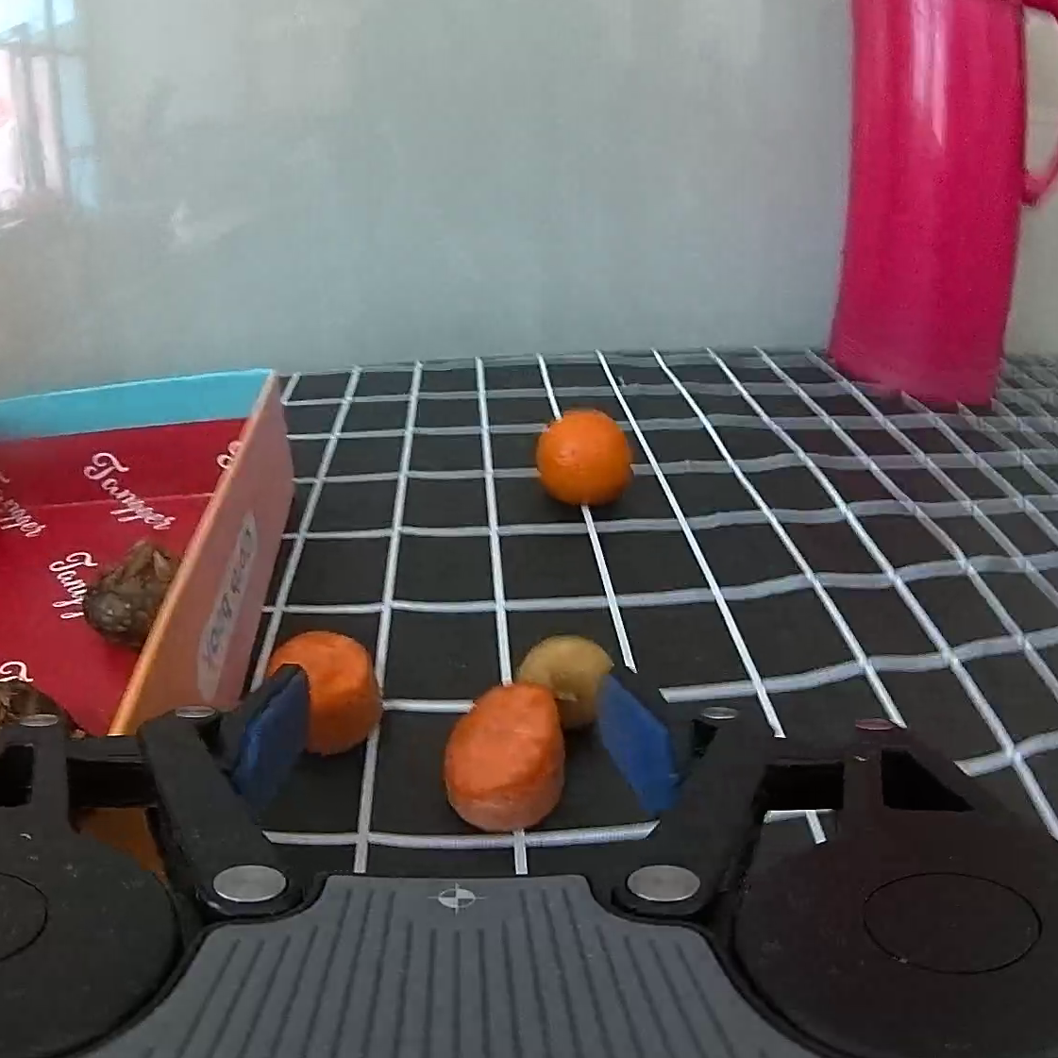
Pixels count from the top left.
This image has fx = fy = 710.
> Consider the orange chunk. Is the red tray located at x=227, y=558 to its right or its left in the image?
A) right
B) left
B) left
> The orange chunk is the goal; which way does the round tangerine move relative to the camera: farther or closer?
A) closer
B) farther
A) closer
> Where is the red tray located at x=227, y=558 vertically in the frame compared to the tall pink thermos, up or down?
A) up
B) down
B) down
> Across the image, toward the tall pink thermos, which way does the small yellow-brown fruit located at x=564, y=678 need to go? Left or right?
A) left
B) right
B) right
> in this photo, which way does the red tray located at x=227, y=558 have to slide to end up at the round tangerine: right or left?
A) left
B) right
B) right
